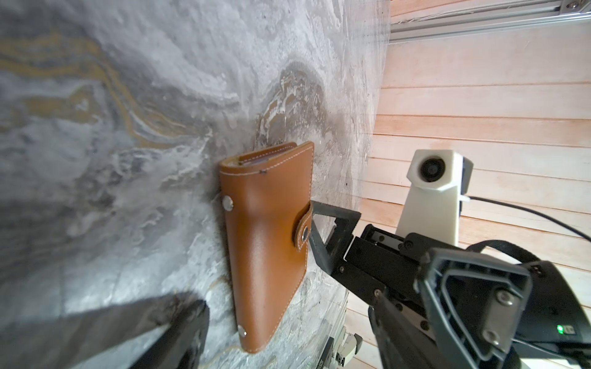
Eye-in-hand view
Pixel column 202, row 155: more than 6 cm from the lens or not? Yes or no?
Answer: Yes
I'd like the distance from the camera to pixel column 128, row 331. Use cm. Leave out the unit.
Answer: 7.1
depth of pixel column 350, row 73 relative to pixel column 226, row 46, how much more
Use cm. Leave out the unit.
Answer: 17.6
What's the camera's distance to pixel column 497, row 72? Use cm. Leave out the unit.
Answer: 50.9
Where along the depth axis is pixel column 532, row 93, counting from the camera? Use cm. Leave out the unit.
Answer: 48.4
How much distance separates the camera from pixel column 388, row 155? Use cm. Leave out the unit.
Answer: 62.1
